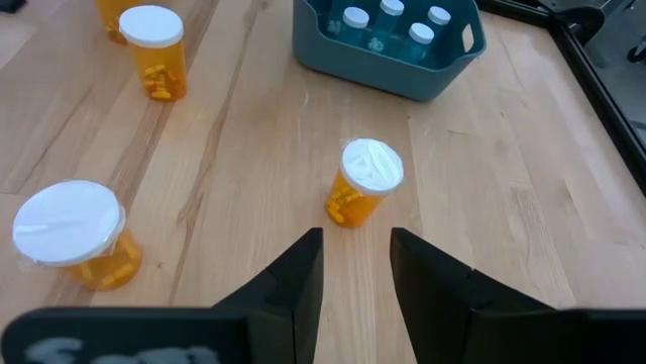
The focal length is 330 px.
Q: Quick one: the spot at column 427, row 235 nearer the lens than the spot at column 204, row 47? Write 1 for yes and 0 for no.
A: 1
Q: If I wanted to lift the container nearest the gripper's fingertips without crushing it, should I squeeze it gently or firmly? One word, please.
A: Gently
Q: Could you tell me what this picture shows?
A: A black two-fingered gripper is held over a wooden tabletop with several white-capped orange containers and a teal basket of small bottles.
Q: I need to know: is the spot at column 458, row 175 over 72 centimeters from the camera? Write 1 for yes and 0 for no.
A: 0
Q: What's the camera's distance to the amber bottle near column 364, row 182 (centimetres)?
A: As far as I can tell, the amber bottle near column 364, row 182 is 21.6 centimeters from the camera.
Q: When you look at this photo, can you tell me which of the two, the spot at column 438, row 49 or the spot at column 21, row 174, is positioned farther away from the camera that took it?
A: Between the spot at column 438, row 49 and the spot at column 21, row 174, the greater distance from the camera belongs to the spot at column 438, row 49.
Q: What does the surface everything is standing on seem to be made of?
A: Light-coloured wood
